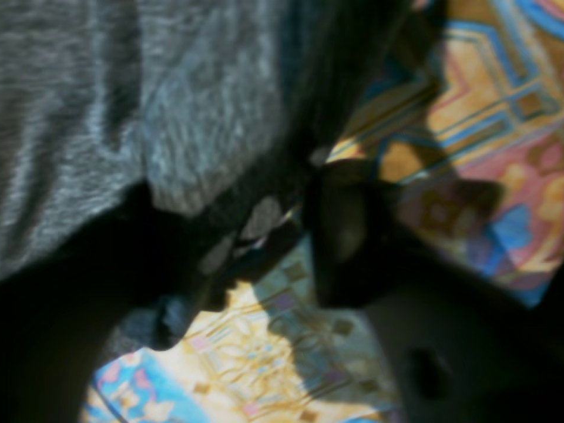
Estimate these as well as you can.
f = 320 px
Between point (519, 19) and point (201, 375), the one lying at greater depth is point (201, 375).
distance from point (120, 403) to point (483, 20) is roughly 214 millimetres
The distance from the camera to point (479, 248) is 126 millimetres.
